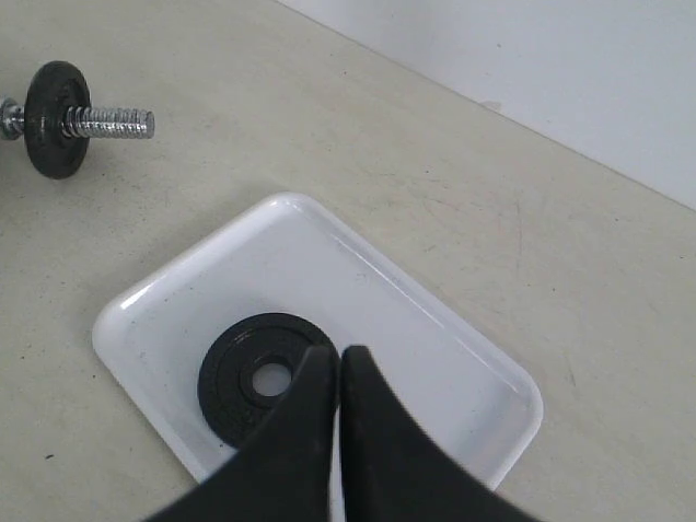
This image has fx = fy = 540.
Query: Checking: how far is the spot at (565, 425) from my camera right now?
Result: 0.362 m
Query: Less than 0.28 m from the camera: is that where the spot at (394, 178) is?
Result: Nope
